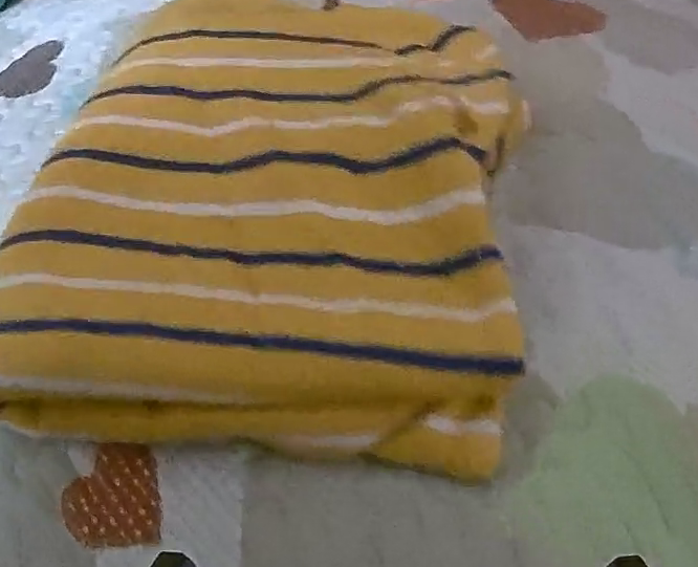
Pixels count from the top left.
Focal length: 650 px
Prompt: Nearer to camera: point [280, 445], or point [579, 293]? Reply in plain English.
Response: Of point [280, 445] and point [579, 293], the one in front from the camera's view is point [280, 445].

Prompt: Depth estimate for point [628, 74], please. Give it in centimeters. Reply in plain English.
Response: Point [628, 74] is at a depth of 39 centimetres.

Prompt: Guess how far point [147, 455] is from the lens. Give it in centimeters. Reply in plain English.
Response: Along the camera's viewing axis, point [147, 455] is 22 centimetres out.

